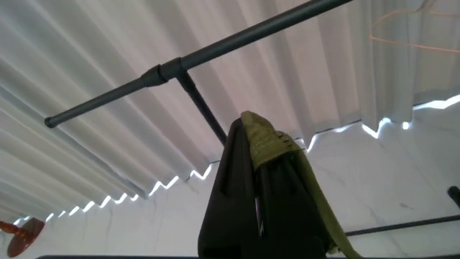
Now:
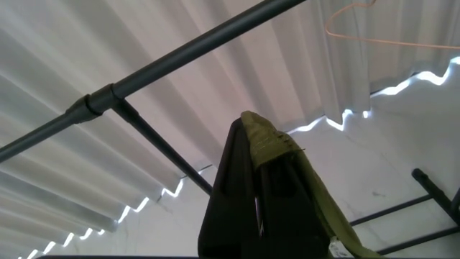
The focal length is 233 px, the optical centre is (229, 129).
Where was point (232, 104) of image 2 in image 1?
[268, 98]
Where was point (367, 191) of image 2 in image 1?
[394, 201]
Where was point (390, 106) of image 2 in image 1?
[435, 119]
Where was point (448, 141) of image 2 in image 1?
out of view
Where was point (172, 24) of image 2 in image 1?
[223, 16]
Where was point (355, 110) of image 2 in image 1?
[394, 119]
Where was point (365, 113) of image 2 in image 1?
[405, 124]
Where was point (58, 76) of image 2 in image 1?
[120, 54]
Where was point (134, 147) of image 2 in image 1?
[173, 127]
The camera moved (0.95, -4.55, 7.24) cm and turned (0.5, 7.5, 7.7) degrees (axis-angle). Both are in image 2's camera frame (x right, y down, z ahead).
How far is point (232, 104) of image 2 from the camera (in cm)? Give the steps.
Match in image 1: (268, 98)
Lens distortion: small
Without the rotation = (268, 98) rotated by (-0.5, -7.5, -7.7) degrees = (233, 98)
Shift in y = 98 - 104 = -6 px, too small to triangulate
Estimated depth ≈ 131.2 cm
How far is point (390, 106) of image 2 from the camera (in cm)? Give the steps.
Match in image 1: (435, 119)
Lens distortion: small
Without the rotation = (435, 119) rotated by (-0.5, -7.5, -7.7) degrees = (383, 99)
Shift in x = 383 - 390 = -7 px, too small to triangulate
Estimated depth ≈ 136.7 cm
